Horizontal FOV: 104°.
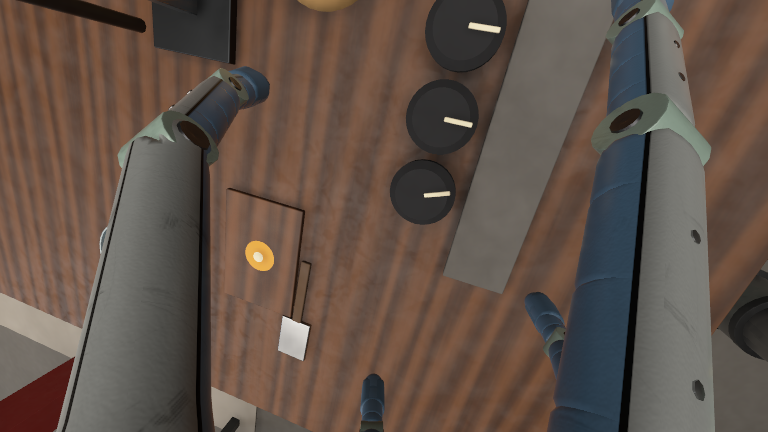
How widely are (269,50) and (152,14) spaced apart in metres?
0.196

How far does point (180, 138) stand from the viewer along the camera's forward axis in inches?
2.50

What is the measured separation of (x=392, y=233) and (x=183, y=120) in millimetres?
425

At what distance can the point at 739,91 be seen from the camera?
0.330 m

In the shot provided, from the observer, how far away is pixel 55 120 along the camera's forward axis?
0.605 meters

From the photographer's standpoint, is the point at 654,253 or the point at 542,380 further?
the point at 542,380

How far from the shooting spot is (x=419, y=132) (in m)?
0.384

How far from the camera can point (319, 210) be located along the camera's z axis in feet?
1.669

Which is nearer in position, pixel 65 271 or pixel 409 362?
pixel 409 362

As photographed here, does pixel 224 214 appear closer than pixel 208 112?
No

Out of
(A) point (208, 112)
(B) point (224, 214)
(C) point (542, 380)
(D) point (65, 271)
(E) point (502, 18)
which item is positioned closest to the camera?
(A) point (208, 112)

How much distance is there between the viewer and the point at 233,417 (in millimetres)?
2120

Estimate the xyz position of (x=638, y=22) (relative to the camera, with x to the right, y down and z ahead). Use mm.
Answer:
(65, -50, 79)

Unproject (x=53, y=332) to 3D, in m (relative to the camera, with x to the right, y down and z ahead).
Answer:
(-2.613, 0.921, 2.416)

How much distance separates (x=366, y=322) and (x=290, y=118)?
370 mm

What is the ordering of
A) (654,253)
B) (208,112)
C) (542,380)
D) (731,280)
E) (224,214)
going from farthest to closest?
(224,214)
(542,380)
(731,280)
(208,112)
(654,253)

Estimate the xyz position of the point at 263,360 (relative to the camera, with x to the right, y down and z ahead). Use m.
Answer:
(-0.257, 0.308, 0.652)

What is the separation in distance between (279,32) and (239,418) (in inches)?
98.63

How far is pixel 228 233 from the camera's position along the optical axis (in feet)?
1.842

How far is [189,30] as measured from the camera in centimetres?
45.9

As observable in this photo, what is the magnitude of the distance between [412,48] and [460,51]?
8.1 centimetres

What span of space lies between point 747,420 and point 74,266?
7.854 ft

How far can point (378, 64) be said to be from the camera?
1.371 feet
